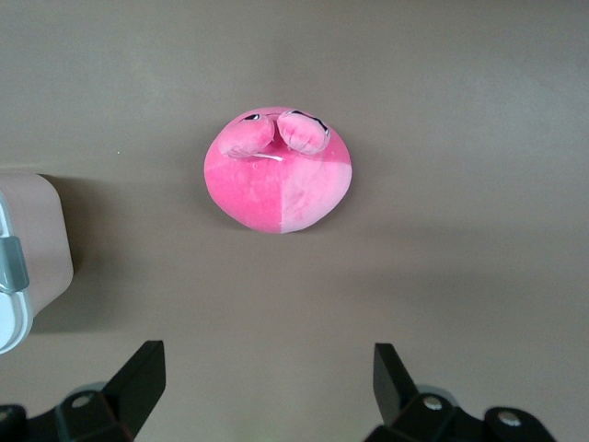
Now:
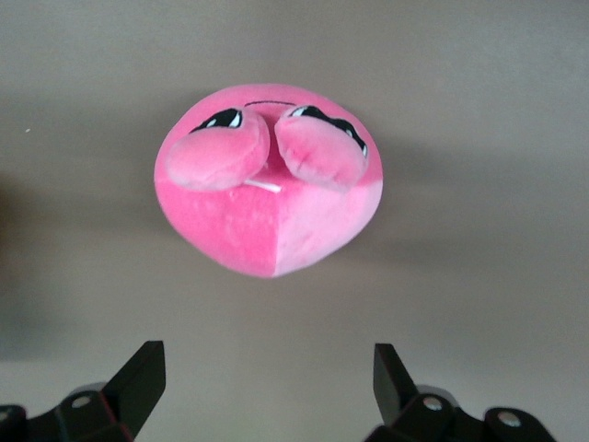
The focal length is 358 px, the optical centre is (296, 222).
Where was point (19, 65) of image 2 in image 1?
[120, 111]
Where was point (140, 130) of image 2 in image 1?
[192, 147]
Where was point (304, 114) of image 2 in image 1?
[292, 113]
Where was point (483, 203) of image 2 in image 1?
[433, 188]
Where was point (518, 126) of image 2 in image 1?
[447, 131]
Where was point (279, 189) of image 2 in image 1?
[281, 159]
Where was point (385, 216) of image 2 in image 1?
[362, 201]
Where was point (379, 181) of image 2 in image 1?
[348, 165]
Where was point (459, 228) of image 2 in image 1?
[418, 208]
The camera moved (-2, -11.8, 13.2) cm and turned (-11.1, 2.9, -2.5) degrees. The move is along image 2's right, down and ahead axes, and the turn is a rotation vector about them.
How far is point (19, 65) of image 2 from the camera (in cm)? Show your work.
Match in image 1: (120, 111)
Lens distortion: small
Without the rotation = (120, 111) rotated by (11.1, -2.9, 2.5) degrees = (87, 15)
Shift in x = 87 - 19 = 68 px
Pixels from centre = 87 - 296 = -209 px
Depth = (focal length * move right - pixels from centre * move ahead) / shift = (358 * (-2) - (-209) * 13.2) / 68 = (-716 - (-2758.8)) / 68 = 2042.8 / 68 = 30.0 cm
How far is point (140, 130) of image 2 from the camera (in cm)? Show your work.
Match in image 1: (192, 147)
Lens distortion: small
Without the rotation = (192, 147) rotated by (11.1, -2.9, 2.5) degrees = (170, 63)
Shift in y = 63 - 130 = -67 px
Pixels from centre = 63 - 222 = -159 px
Depth = (focal length * move down - pixels from centre * move ahead) / shift = (358 * (-11.8) - (-159) * 13.2) / (-67) = (-4224.4 - (-2098.8)) / (-67) = -2125.6 / (-67) = 31.7 cm
